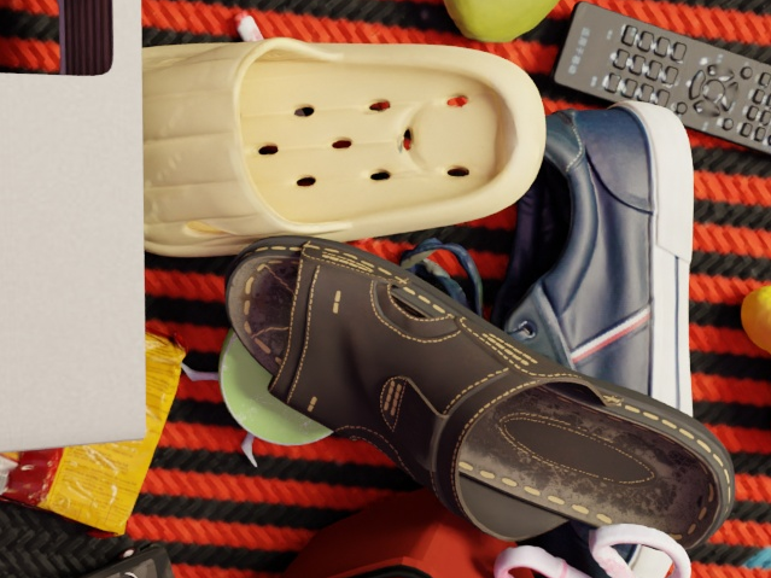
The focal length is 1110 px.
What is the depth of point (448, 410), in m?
0.497
